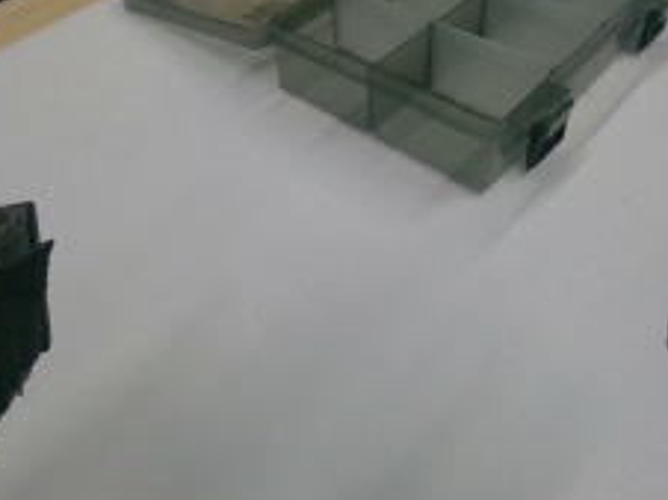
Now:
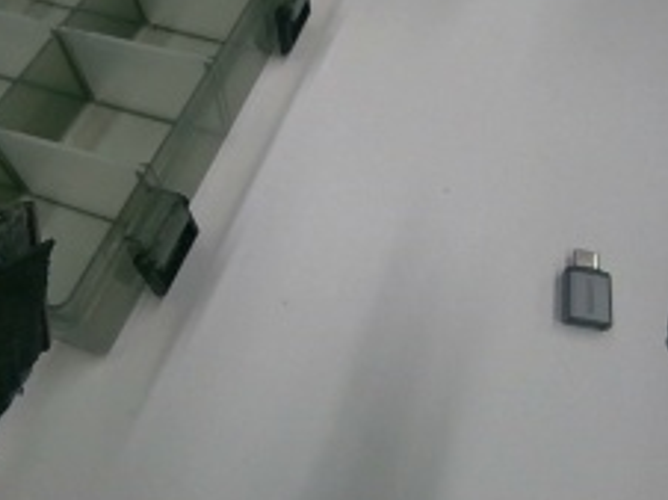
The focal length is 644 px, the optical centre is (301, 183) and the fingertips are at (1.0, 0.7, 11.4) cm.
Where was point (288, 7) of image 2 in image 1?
[659, 10]
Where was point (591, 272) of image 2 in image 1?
out of view
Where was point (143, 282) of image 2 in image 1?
[526, 148]
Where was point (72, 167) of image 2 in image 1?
[498, 60]
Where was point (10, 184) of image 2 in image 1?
[422, 77]
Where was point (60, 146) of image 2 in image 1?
[494, 42]
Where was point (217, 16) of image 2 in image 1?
[603, 4]
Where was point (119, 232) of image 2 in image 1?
[532, 101]
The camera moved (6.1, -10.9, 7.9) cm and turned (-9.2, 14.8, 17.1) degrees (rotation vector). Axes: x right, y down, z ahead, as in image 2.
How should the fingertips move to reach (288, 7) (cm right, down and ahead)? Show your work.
In image 1: (659, 10)
Lens distortion: small
With the camera's turn undone = (659, 10) rotated by (9.2, -14.8, -17.1) degrees = (405, -157)
Parallax in y = -157 - 7 = -164 px
Pixels from centre = -157 - 183 = -340 px
Depth = (focal length × move down - pixels from centre × move ahead) / parallax = (644 × (-10.9) - (-340) × 7.9) / (-164) = (-7019.6 - (-2686)) / (-164) = -4333.6 / (-164) = 26.4 cm
Right of the camera = (x - centre x) × depth / focal length = (288 - 301) × 26.4 / 644 = -0.5 cm
Down from the camera = (y - centre y) × depth / focal length = (7 - 183) × 26.4 / 644 = -7.2 cm
Offset = (right, down, depth) - fingertips = (-0.5, -7.2, 26.4) - (1.0, 0.7, 11.4) = (-1.5, -7.9, 15.0) cm
Would closing now pinch that exact spot? no
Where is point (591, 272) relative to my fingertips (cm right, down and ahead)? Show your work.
In image 1: out of view, so can't triangulate
Depth by eye ≈ 21.1 cm
Right of the camera = (x - centre x) × depth / focal length = (591 - 301) × 21.1 / 644 = 9.5 cm
Down from the camera = (y - centre y) × depth / focal length = (272 - 183) × 21.1 / 644 = 2.9 cm
Offset = (right, down, depth) - fingertips = (9.5, 2.9, 21.1) - (1.0, 0.7, 11.4) = (8.5, 2.2, 9.7) cm
Would closing now pinch that exact spot? no
